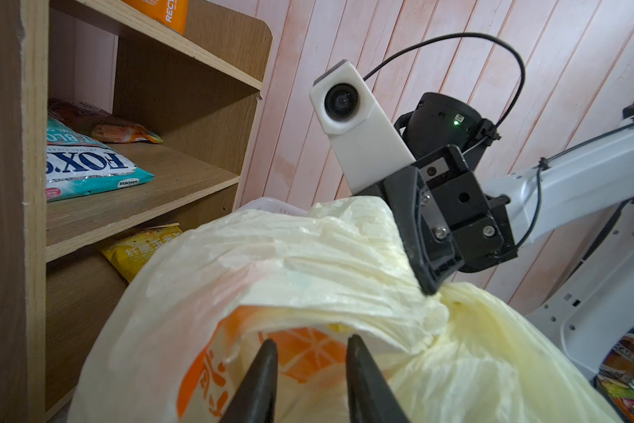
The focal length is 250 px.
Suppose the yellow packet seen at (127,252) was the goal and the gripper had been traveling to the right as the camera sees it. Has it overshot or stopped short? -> Overshot.
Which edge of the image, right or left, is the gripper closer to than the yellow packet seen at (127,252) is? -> Right.
